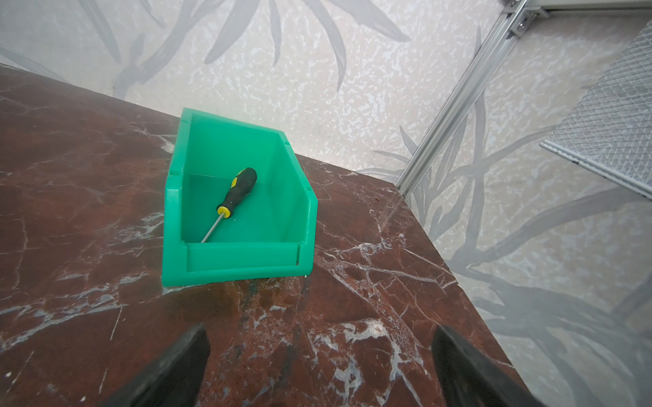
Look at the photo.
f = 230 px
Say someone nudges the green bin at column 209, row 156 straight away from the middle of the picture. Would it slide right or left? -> left
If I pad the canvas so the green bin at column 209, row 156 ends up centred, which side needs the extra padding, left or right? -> left
